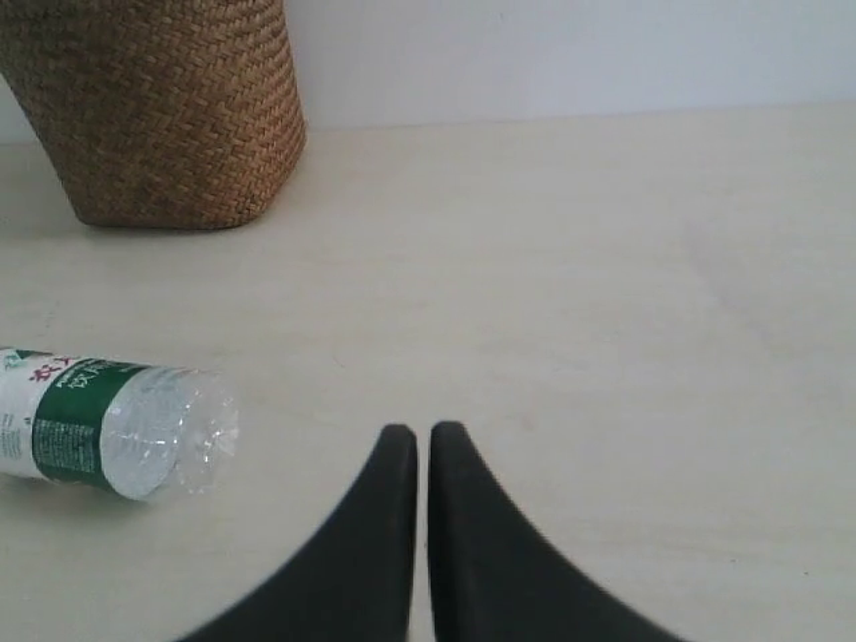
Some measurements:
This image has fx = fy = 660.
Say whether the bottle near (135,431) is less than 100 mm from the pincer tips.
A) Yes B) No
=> B)
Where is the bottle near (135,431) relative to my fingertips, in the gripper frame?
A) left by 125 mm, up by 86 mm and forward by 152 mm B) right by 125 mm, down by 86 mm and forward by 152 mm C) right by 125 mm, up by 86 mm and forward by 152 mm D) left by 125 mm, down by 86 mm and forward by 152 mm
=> D)
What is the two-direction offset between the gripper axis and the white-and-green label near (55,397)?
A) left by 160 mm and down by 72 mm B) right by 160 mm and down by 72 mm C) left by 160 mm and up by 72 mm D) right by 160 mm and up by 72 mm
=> A)
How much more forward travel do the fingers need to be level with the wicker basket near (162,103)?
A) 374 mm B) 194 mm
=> A)
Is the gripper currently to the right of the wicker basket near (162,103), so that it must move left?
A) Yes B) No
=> A)
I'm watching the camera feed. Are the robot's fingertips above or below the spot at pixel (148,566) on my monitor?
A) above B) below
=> A)
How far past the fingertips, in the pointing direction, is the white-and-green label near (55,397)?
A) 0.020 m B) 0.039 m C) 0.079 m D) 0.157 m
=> D)
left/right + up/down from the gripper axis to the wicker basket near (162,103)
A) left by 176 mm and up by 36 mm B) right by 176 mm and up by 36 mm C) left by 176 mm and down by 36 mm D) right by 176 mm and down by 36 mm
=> A)
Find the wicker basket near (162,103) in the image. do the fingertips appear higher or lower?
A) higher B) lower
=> B)
